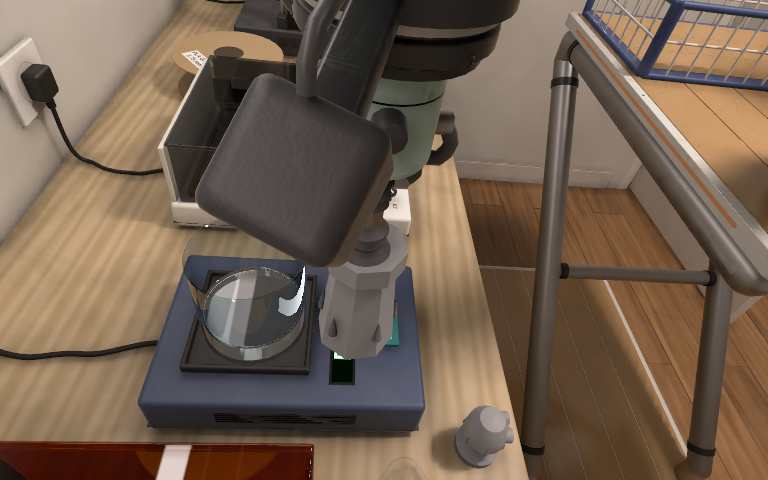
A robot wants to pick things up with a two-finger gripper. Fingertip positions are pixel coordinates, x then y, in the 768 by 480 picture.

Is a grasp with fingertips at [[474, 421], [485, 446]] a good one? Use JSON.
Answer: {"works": false, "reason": "too_narrow"}

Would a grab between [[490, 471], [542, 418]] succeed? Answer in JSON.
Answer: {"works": false, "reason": "slips"}

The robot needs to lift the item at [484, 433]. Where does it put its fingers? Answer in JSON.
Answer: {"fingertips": [[454, 406], [518, 465]]}

